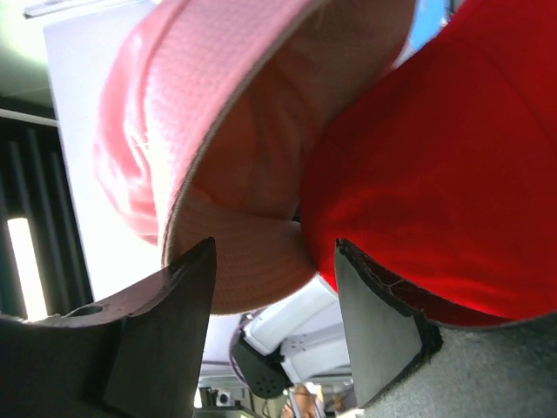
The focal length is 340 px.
[request] Could you figure out which of pixel x=320, y=306 and pixel x=37, y=131 is farther away?
[reply] Pixel x=37, y=131.
[request] depth of pixel x=199, y=267
Roughly is fine.
[reply] Approximately 12 cm.
[request] Distance of pixel x=56, y=161 from the lens? Roughly is fine.
[reply] Approximately 229 cm.
[request] Please tell me the depth of pixel x=106, y=242 as seen from the camera. Roughly is fine.
[reply] Approximately 94 cm.
[request] From pixel x=199, y=267, how far is pixel x=37, y=131? Roughly is fine.
[reply] Approximately 259 cm.
[request] What's the camera depth reading for pixel x=176, y=262? Roughly is fine.
[reply] Approximately 11 cm.
[request] Is pixel x=354, y=310 less than 25 cm away from where the picture was taken? True or false?
[reply] True.
